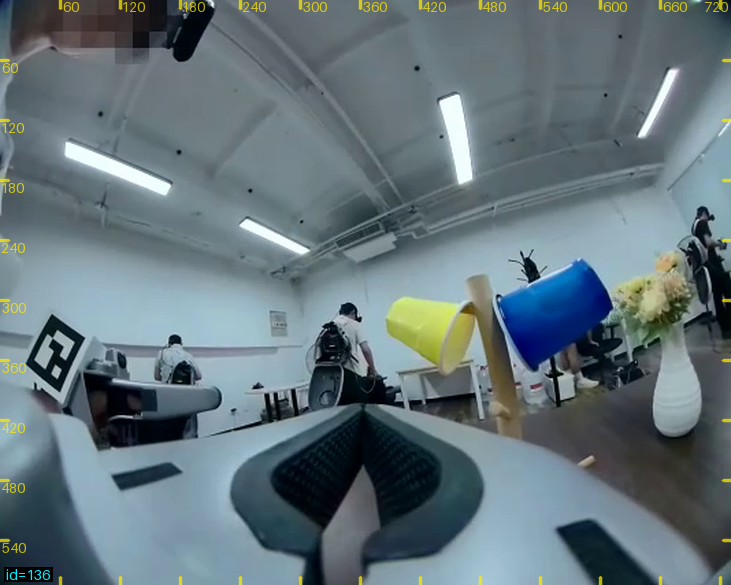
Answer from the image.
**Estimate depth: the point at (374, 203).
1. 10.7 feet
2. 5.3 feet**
1

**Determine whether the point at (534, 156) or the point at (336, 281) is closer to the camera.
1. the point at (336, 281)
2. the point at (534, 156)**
2

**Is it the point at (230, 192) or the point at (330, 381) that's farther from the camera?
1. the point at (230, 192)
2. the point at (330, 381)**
1

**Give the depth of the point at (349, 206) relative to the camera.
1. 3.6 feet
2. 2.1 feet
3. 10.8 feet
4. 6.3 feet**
3

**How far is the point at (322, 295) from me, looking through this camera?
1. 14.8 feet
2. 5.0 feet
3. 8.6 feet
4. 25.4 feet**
1

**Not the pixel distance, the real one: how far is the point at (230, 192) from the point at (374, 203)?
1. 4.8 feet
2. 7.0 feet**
2

